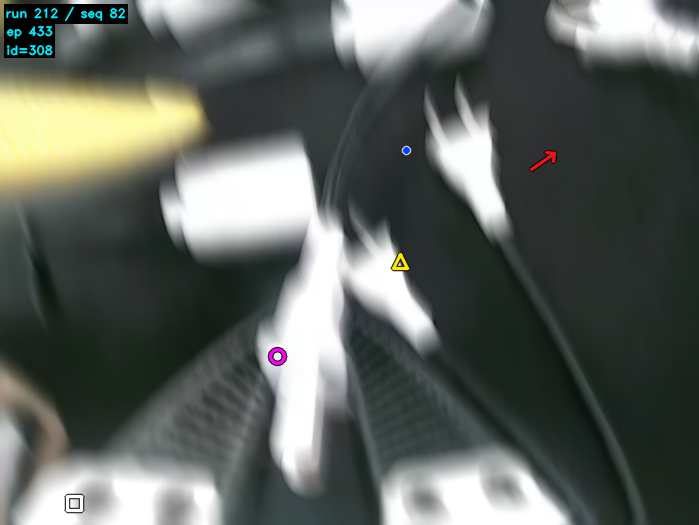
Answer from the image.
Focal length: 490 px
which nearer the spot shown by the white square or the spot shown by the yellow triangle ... spot shown by the white square
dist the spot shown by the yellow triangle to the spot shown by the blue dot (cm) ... 4.3
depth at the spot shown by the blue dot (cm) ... 19.3
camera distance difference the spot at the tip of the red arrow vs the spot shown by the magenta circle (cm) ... 8.3
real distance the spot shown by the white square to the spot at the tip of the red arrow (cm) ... 18.1
